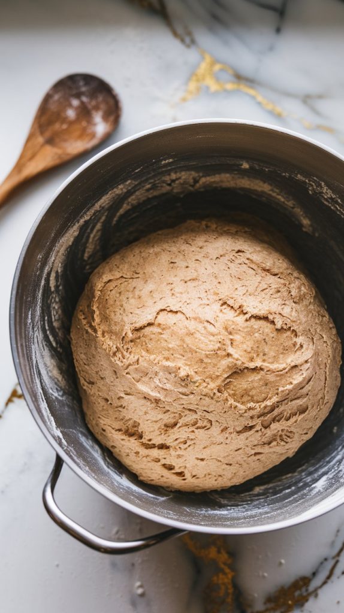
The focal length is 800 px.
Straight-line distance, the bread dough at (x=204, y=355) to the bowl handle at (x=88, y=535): 13.2 centimetres.
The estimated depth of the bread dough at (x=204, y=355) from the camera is 51.8 centimetres.
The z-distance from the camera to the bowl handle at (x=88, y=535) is 48.5 centimetres.
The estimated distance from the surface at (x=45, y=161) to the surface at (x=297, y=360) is 23.3 centimetres.
